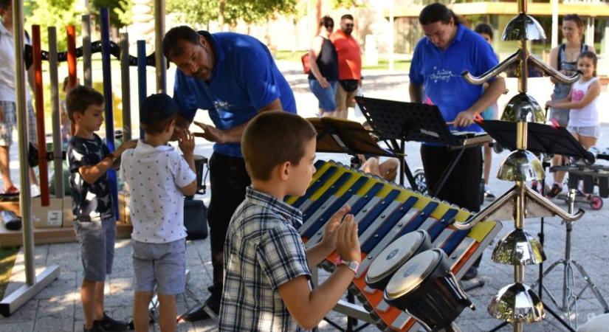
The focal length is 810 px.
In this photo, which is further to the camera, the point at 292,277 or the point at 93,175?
the point at 93,175

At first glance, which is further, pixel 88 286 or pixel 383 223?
pixel 88 286

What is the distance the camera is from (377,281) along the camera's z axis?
2389 millimetres

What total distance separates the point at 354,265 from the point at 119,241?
4665 mm

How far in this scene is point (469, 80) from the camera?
2363 mm

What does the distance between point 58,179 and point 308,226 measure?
2.86m

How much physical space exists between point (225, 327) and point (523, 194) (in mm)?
980

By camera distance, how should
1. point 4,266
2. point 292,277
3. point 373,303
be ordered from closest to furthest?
point 292,277
point 373,303
point 4,266

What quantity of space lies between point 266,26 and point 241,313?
3912cm

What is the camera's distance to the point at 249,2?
25.8m

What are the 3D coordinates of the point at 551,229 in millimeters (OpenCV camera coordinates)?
(2116, 546, 6945)

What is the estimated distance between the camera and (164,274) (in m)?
4.10

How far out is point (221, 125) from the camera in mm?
4531

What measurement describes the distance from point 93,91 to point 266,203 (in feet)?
7.73

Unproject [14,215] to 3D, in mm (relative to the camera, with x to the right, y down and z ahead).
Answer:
(-2413, 415, 6754)

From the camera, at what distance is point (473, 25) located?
2995 cm

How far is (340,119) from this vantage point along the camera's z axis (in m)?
4.32

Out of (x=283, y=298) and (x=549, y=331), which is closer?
(x=283, y=298)

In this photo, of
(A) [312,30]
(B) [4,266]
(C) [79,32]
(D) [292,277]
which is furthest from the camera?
(A) [312,30]

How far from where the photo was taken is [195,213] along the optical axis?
21.9 feet

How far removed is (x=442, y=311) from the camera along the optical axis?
2.21 m

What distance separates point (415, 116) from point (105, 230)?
6.01 ft

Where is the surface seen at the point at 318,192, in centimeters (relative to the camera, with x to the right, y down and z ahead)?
(7, 13, 390)
